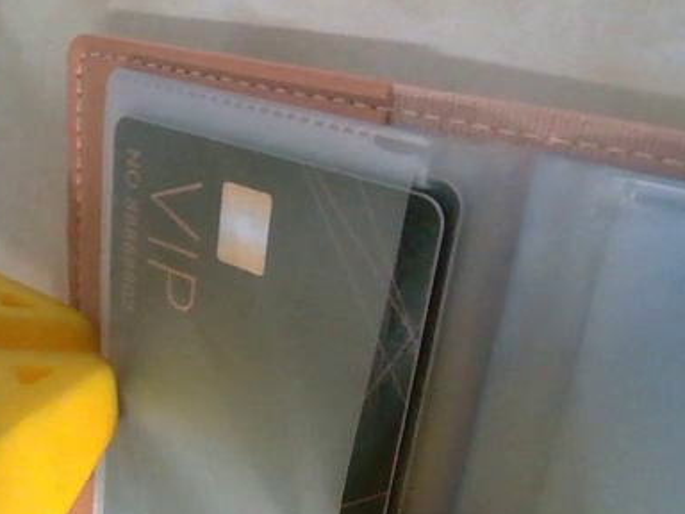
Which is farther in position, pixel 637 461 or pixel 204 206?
pixel 204 206

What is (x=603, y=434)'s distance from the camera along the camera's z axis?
0.075 meters

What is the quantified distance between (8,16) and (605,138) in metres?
0.108

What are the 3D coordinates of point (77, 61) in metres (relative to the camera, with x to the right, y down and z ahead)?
(-0.044, -0.032, 0.118)

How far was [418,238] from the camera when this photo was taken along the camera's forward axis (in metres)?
0.081

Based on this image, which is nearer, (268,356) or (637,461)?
(637,461)

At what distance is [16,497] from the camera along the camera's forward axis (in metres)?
0.091

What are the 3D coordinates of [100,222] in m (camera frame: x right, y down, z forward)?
(-0.039, -0.006, 0.114)

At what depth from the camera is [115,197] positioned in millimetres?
105

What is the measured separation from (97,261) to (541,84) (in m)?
0.075

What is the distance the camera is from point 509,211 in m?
0.079

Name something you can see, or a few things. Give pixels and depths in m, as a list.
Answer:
- VIP card (239, 366): 0.097 m
- dark card (402, 384): 0.084 m

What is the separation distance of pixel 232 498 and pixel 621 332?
0.060 metres

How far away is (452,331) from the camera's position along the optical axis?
83mm

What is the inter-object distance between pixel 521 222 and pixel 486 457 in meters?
0.028

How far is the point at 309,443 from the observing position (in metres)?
0.092

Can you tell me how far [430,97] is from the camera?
92 millimetres

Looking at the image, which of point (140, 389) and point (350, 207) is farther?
point (140, 389)
